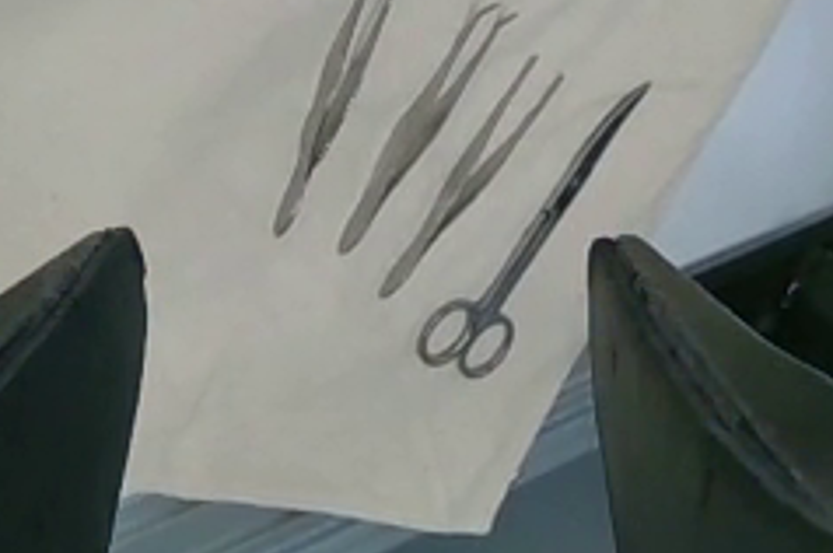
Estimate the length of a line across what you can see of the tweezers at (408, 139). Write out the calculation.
Real size ≈ 9.6 cm
Edge pixels: (340, 241), (499, 6)
Size in pixels = √((499 − 340)² + (241 − 6)²) = 284 px
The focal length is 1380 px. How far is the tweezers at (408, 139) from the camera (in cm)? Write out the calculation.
Depth = focal length × real size ÷ size in pixels = 1380 × 9.6 ÷ 284 = 46.6 cm
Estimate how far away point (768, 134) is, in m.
0.607
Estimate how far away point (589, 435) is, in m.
0.629
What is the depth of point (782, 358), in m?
0.105
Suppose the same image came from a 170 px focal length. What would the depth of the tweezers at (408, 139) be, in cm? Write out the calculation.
Depth = focal length × real size ÷ size in pixels = 170 × 9.6 ÷ 284 = 5.7 cm
